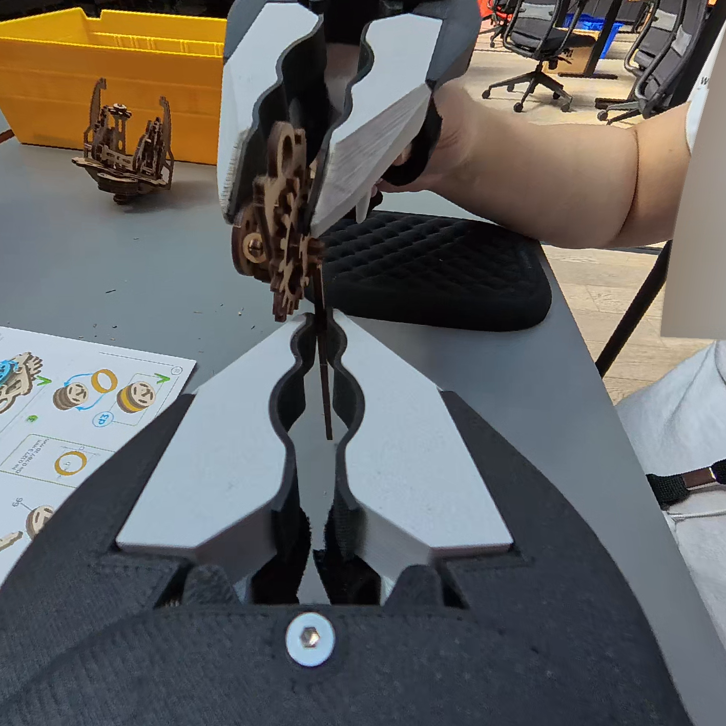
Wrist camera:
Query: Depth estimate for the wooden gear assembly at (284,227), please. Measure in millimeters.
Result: 110 millimeters.
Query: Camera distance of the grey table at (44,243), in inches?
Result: I'd say 11.9 inches.
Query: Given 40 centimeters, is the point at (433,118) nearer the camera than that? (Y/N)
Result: Y
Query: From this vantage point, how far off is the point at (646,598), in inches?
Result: About 7.2 inches from the camera.
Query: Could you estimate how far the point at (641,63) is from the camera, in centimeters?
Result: It's 268.5 centimeters away.
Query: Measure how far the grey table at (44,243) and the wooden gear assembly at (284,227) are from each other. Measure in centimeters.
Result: The distance is about 30.7 centimeters.
